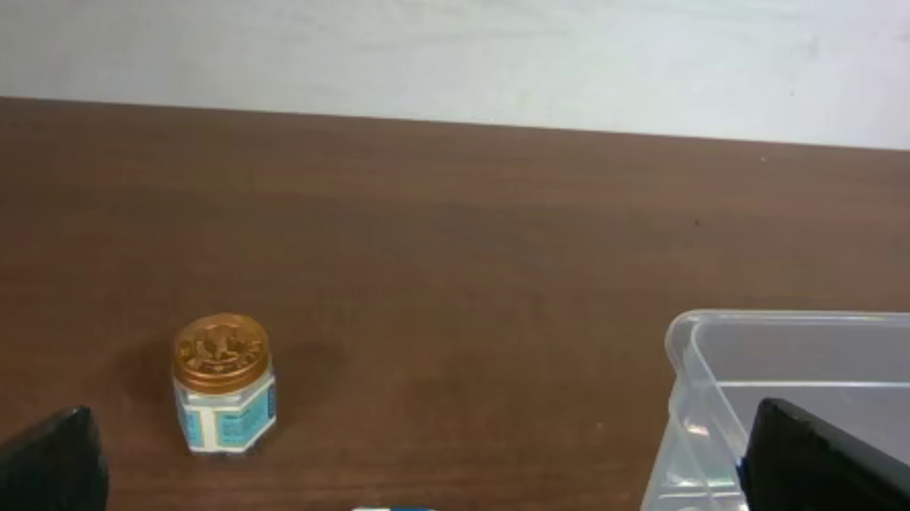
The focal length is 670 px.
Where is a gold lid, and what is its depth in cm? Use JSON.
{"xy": [221, 346], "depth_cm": 27.6}
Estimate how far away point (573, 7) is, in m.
0.60
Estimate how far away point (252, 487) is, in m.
0.28
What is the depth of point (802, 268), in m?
0.47
